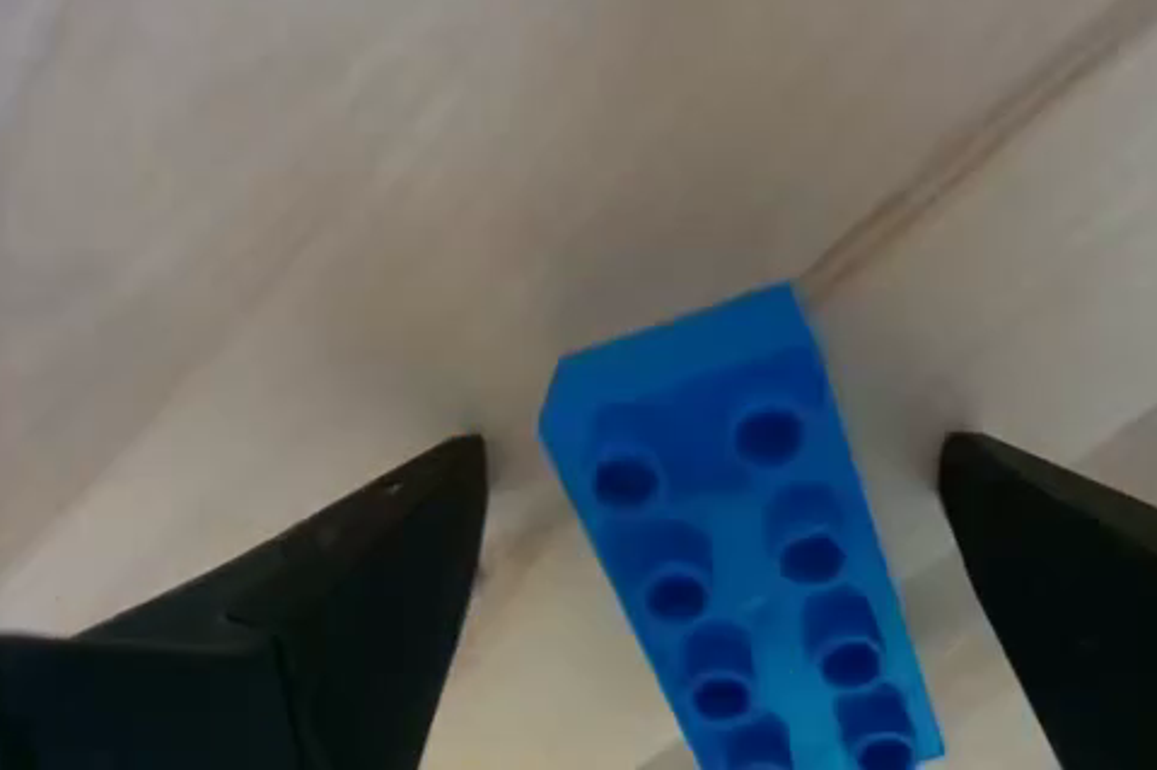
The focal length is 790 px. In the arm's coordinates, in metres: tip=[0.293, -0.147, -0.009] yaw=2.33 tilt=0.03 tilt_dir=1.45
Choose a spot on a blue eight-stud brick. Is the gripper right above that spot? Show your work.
Blue eight-stud brick: pixel (737, 553)
Going straight down, the gripper lands at: (714, 479)
Gap right in the picture: about 0.001 m
Gap up in the picture: about 0.002 m
Picture right, in the arm's axes = (cos(yaw), sin(yaw)) = (cos(2.33), sin(2.33)) = (-0.688, 0.725)
Picture up, in the arm's axes = (-sin(yaw), cos(yaw)) = (-0.725, -0.688)
Move = gap right * picture right + gap up * picture up = 0.001 * (-0.688, 0.725) + 0.002 * (-0.725, -0.688) = (-0.002, -0.001) m
Goal = tip + move = (0.293, -0.147) + (-0.002, -0.001) = (0.291, -0.148) m
Distance to move = sqrt((-0.002)^2 + (-0.001)^2) = 0.002 m
Lined up (within 0.02 m)? 0.002 < 0.02, so yes
